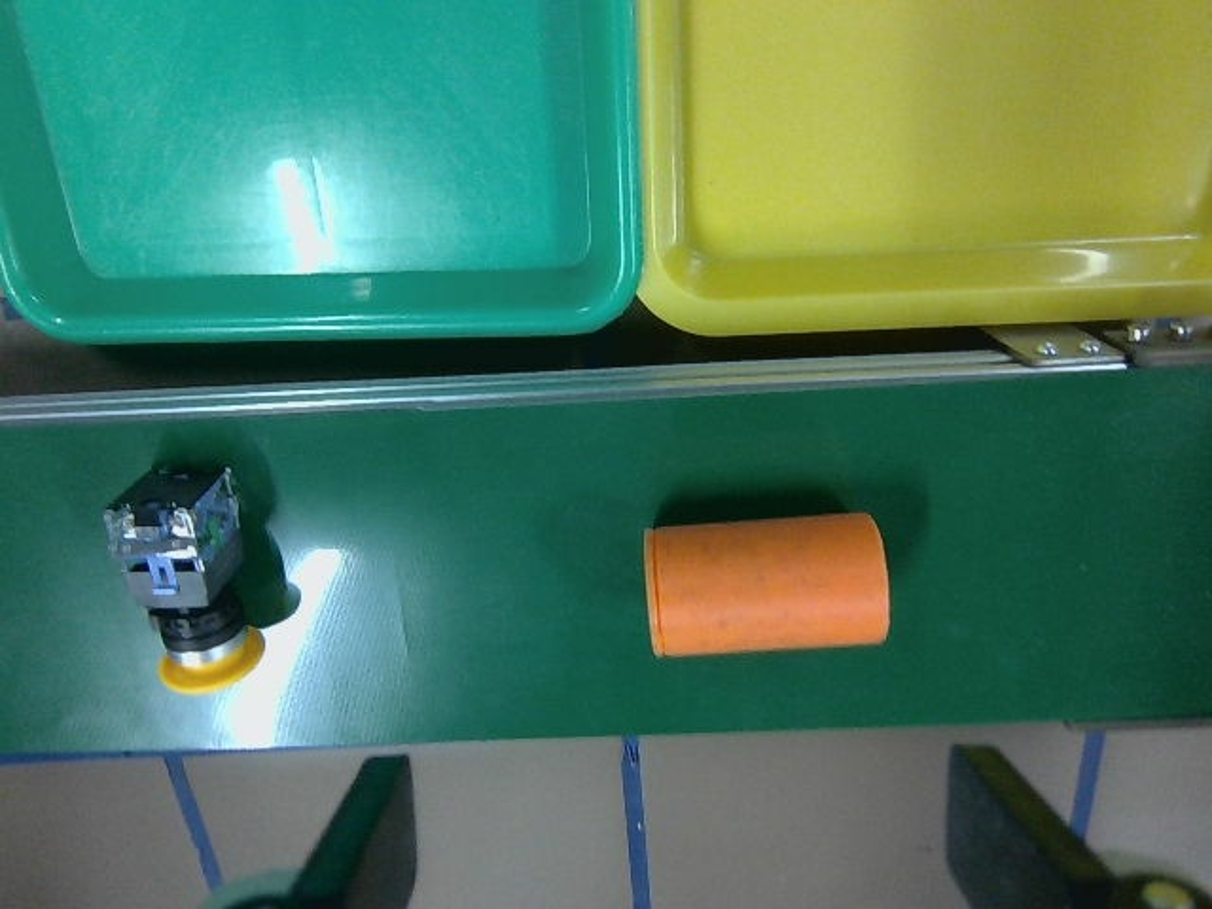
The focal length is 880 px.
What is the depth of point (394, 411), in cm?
31.3
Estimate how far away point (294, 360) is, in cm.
37.0
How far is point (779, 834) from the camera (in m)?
0.48
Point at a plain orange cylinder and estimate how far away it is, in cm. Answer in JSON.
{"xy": [781, 582], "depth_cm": 30.3}
